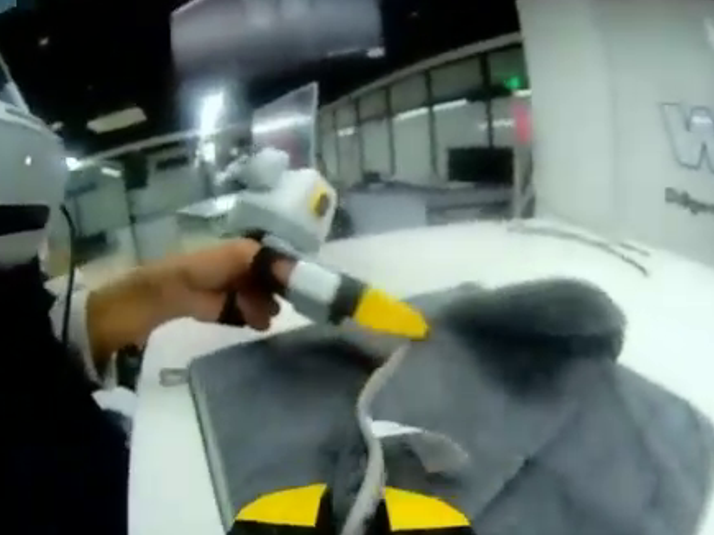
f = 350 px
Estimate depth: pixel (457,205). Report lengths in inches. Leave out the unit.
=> 96.7
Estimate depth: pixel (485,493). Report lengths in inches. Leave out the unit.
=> 5.6
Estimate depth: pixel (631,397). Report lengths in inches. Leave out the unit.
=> 7.9
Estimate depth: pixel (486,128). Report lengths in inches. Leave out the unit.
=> 152.3
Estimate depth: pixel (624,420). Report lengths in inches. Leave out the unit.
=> 7.1
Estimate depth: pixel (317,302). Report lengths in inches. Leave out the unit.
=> 9.4
